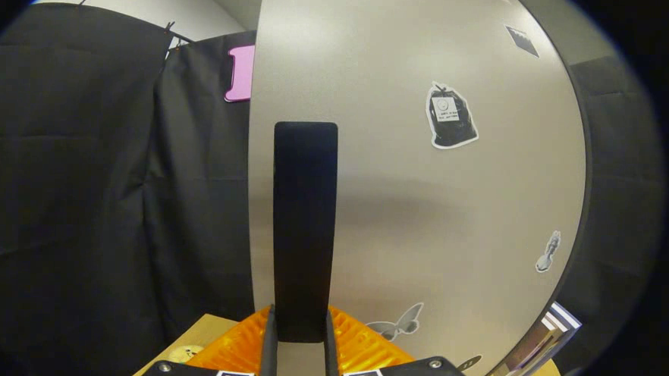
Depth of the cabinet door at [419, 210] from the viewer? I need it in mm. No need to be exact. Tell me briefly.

Looks like 170 mm.

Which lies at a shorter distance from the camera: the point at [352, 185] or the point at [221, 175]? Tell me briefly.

The point at [352, 185], by the look of it.

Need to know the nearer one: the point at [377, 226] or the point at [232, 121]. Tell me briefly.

The point at [377, 226] is closer.

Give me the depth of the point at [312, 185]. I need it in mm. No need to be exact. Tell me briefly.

118 mm from the camera.

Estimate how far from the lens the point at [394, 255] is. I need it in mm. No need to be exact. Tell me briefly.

Roughly 170 mm.

